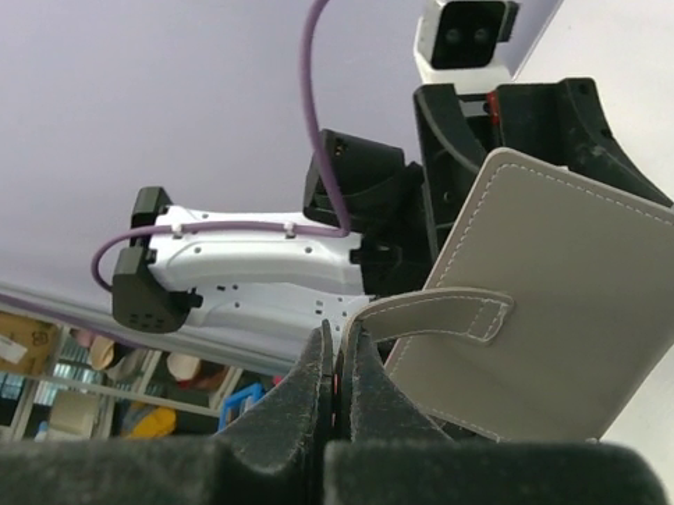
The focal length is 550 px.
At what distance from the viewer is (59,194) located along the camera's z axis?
775mm

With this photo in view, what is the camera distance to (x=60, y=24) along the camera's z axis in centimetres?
67.9

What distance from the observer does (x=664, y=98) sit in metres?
0.532

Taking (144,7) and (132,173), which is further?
(132,173)

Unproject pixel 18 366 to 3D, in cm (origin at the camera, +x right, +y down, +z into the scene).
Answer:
(-118.6, 42.7, 208.6)

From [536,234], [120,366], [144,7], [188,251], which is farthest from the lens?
[120,366]

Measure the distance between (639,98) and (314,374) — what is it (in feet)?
1.943

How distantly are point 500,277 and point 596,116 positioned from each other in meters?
0.185

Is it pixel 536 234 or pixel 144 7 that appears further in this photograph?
pixel 144 7

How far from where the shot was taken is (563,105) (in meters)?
0.308

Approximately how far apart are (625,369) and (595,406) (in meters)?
0.017

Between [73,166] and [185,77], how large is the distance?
19.7 centimetres

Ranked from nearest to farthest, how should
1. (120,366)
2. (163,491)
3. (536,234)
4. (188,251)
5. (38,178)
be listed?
(163,491) < (536,234) < (188,251) < (38,178) < (120,366)

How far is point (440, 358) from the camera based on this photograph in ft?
0.588

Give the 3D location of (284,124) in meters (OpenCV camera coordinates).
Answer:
(-0.074, -0.184, 0.795)

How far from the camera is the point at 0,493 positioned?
33 millimetres

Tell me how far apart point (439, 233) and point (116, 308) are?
32.9cm

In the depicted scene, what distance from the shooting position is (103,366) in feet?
7.182

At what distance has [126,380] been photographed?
237.7cm

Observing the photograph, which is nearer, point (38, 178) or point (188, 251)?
point (188, 251)

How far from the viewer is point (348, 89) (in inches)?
31.06

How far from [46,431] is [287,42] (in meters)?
2.245

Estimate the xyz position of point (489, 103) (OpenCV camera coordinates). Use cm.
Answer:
(8.9, -8.6, 31.3)
